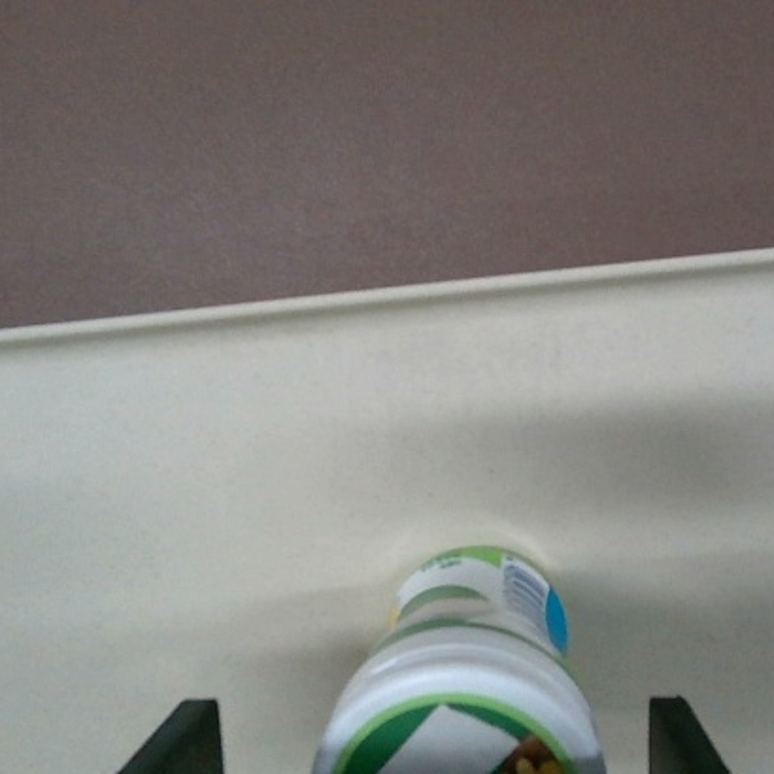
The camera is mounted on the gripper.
Q1. The distance from the gripper fingertips to the tray seen at (x=100, y=491) is what?
a: 26.8 cm b: 57.1 cm c: 12.6 cm
A1. c

